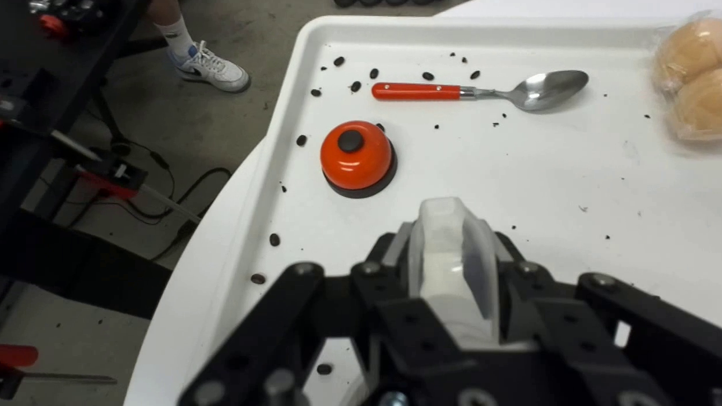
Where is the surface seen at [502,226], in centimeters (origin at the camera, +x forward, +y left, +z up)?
(34.6, -11.5, -1.9)

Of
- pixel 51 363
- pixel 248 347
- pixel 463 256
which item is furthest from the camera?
pixel 51 363

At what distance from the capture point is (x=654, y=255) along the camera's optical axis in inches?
12.47

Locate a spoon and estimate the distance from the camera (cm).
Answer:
(549, 90), 36.9 cm

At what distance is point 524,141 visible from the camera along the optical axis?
1.227 feet

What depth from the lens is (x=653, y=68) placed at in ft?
1.236

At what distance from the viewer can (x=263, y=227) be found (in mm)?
379

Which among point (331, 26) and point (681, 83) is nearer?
point (681, 83)

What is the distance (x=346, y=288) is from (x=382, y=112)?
309 millimetres

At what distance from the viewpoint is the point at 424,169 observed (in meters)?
0.380

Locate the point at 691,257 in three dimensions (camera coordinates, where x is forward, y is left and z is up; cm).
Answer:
(31.1, -24.0, -4.0)

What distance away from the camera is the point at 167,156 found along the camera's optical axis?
1.401m

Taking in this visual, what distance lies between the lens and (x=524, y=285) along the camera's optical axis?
120mm

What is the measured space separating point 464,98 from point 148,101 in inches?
56.67

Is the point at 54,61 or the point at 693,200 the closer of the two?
the point at 693,200

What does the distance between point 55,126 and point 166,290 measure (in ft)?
0.555

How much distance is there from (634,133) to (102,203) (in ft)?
4.678

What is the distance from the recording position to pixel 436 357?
82 mm
